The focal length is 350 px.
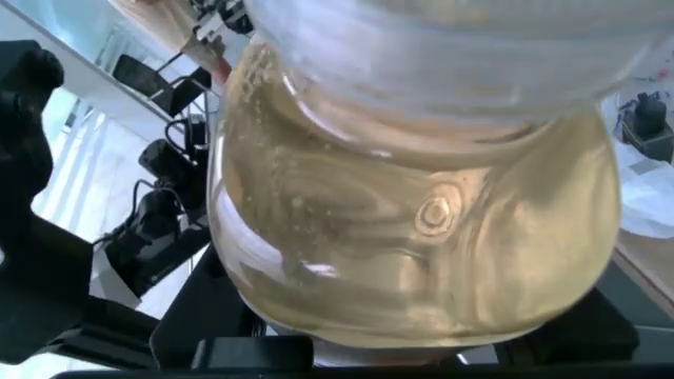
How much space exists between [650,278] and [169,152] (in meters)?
0.678

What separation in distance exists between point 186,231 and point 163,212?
45 millimetres

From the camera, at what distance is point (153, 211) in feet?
1.651

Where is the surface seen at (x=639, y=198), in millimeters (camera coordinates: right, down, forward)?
(384, 15, 431)

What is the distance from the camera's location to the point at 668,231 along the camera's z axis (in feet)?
1.379

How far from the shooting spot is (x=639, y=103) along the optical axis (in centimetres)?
50.4

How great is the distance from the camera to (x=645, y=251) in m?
0.475

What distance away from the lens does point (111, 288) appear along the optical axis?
1.704 feet

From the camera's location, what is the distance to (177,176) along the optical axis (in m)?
0.485

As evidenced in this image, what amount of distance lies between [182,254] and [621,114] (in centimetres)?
71.1

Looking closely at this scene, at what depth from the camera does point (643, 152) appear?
0.452 m

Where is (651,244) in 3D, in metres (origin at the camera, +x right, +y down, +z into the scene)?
(0.438, 0.081, 0.474)

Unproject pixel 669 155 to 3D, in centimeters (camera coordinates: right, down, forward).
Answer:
(42.7, -4.0, 43.8)

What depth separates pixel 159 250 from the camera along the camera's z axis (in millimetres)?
535

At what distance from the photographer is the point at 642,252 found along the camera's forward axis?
1.562ft

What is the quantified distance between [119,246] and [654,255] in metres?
0.760

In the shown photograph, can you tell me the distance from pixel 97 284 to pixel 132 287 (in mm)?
49

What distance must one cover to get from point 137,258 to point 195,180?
0.158 m
